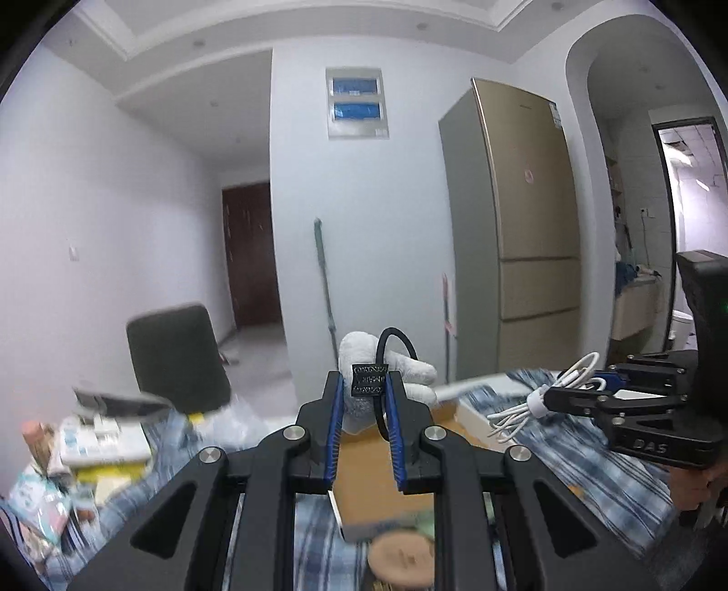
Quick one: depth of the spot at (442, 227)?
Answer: roughly 56.1 in
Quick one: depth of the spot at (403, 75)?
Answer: roughly 48.0 in
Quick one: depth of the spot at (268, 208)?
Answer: roughly 143.9 in
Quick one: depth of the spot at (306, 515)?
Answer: roughly 10.2 in
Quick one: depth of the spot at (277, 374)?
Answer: roughly 96.3 in
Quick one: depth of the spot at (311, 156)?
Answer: roughly 50.0 in
